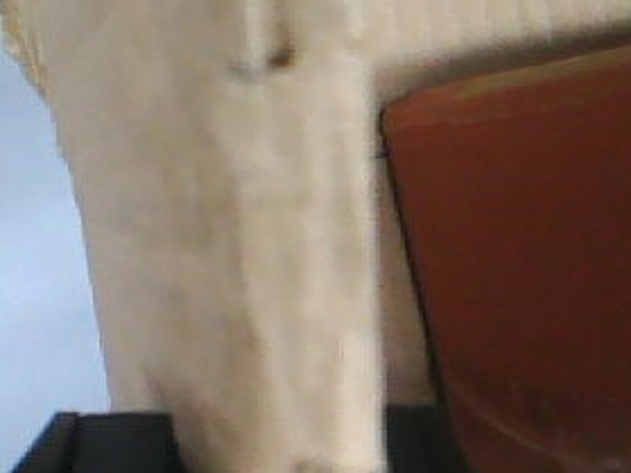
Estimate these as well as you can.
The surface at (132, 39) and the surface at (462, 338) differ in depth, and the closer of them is the surface at (132, 39).
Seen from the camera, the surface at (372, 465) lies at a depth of 7 cm.
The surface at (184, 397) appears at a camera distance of 10 cm.
